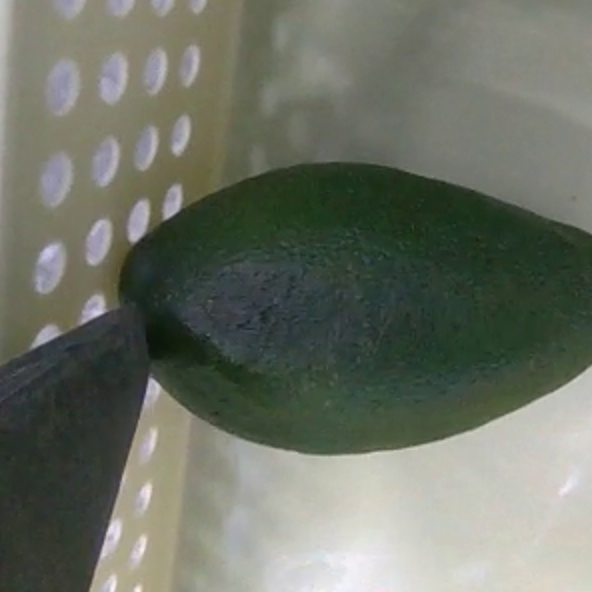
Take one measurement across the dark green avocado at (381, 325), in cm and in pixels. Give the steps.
True size: about 5.3 cm
Opposite edges: (372, 164), (389, 449)
Size in pixels = sqrt((389 - 372)^2 + (449 - 164)^2) = 286 px
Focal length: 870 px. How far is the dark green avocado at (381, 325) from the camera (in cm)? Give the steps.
Depth = focal length * true size / size in pixels = 870 * 5.3 / 286 = 16.1 cm
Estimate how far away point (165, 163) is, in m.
0.177
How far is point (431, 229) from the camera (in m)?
0.159
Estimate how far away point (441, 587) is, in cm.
22.7
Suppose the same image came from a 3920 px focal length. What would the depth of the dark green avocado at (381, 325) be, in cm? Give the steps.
Depth = focal length * true size / size in pixels = 3920 * 5.3 / 286 = 72.6 cm
